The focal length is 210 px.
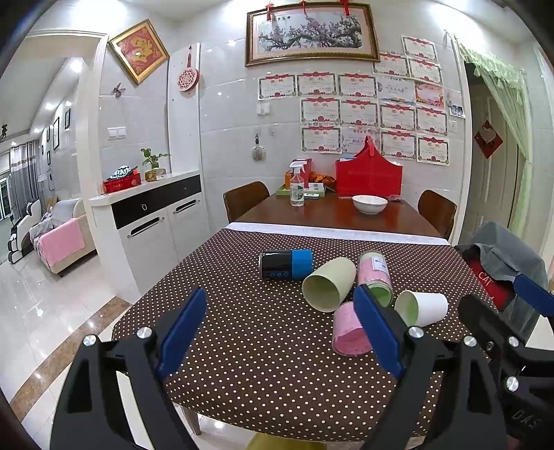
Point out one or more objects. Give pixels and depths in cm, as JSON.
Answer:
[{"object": "pink cup", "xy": [348, 332], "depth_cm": 26.4}, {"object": "jar", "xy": [376, 273], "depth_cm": 36.1}]

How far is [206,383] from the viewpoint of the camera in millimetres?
233

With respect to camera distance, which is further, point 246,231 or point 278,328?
point 246,231

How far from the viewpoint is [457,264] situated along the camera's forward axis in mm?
455

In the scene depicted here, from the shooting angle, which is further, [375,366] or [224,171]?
[224,171]

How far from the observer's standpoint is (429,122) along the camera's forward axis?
1069 millimetres

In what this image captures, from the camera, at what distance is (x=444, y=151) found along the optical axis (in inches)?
43.58

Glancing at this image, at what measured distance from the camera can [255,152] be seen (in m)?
1.511

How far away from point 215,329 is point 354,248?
0.441m

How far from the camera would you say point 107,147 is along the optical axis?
1.030m

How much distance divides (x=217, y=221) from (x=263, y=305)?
1537mm

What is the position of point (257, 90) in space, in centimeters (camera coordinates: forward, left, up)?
(132.0, 16.2, 105.2)

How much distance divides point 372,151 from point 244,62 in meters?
1.160

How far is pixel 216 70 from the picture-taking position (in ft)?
4.303

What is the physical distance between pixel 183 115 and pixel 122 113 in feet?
1.848

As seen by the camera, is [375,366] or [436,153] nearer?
[375,366]

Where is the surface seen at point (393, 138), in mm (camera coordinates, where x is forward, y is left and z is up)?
(1204, -786, 641)

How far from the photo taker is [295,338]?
31.9 cm
